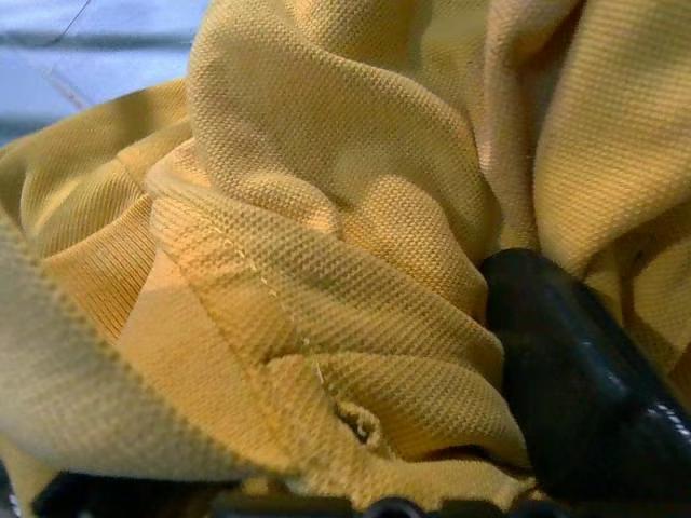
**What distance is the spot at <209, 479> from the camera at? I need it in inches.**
2.5

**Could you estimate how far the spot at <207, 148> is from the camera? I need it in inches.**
2.8

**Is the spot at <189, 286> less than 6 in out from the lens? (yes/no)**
yes

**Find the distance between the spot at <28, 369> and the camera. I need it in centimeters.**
6.1

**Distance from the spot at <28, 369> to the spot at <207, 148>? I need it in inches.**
1.6

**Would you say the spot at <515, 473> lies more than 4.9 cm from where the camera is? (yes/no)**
yes

